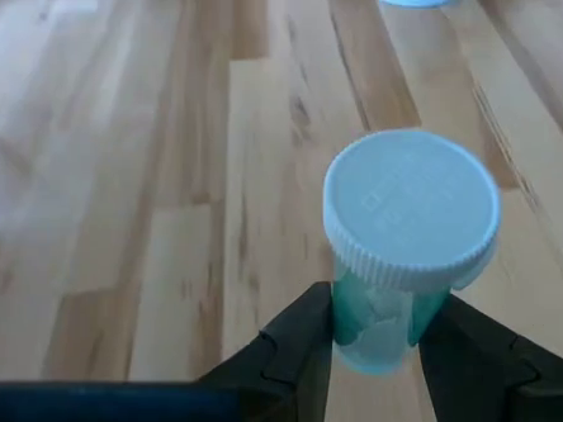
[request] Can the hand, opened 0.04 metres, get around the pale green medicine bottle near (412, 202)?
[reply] Yep.
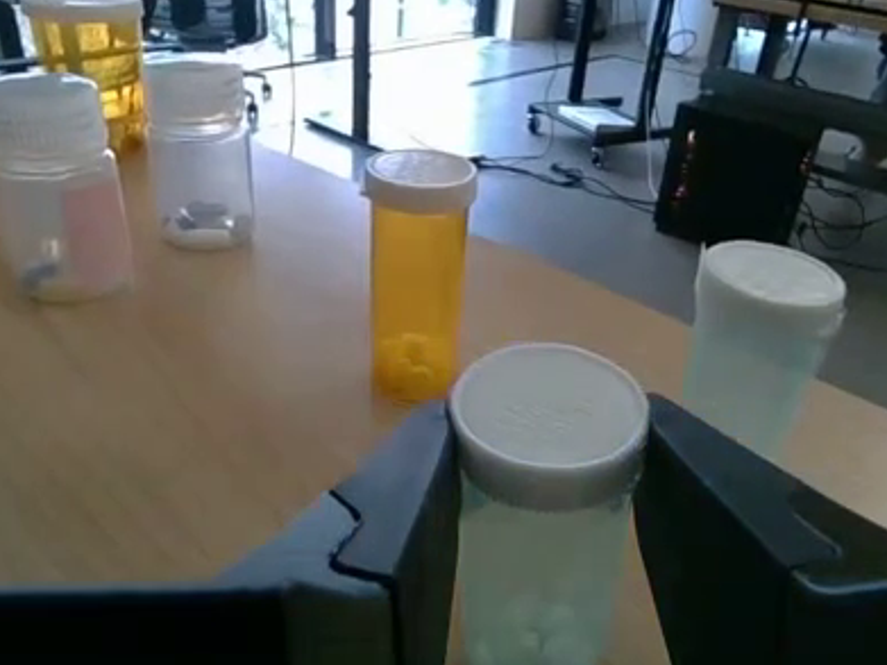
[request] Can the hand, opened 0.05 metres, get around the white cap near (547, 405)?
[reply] Yep.
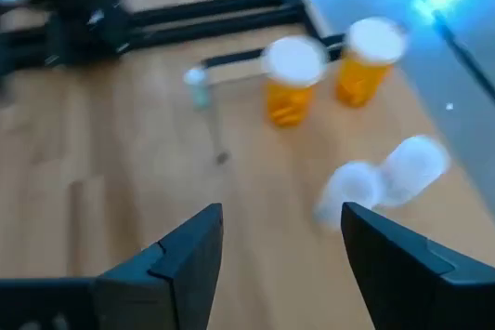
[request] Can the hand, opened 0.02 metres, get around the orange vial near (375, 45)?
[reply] Nope.
